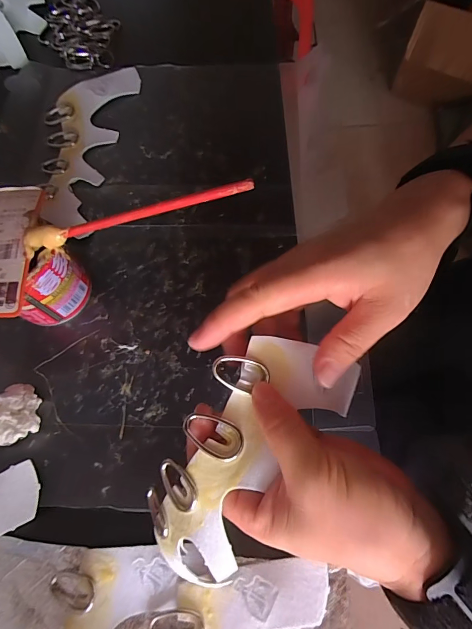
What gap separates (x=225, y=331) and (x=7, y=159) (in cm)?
31.8

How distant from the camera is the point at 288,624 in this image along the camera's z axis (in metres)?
0.218

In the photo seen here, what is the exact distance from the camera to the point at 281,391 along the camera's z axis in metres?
0.204

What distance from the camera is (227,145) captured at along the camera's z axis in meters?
0.357

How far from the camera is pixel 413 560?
6.18 inches

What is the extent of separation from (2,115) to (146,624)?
463mm

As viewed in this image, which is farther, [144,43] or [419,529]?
[144,43]

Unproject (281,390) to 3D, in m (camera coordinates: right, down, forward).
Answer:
(0.026, 0.043, 0.205)

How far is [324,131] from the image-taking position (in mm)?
1365

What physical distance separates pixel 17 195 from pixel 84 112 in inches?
6.70

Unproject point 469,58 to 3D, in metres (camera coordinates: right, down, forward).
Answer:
(0.740, -0.812, 1.140)

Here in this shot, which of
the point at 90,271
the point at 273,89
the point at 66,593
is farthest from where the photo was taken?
the point at 273,89

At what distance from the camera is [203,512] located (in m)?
0.187

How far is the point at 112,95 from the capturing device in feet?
1.252

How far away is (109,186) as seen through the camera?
34.5 centimetres

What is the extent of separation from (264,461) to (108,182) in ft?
0.963

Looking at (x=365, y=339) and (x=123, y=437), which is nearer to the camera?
(x=365, y=339)

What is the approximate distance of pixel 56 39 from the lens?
0.426 m

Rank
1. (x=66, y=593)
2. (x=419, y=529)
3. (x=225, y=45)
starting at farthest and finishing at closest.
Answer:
(x=225, y=45) → (x=66, y=593) → (x=419, y=529)

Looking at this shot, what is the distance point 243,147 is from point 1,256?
0.774 ft

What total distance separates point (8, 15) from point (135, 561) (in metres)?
0.558

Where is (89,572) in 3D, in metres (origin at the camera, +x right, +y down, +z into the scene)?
(-0.094, 0.166, 0.231)
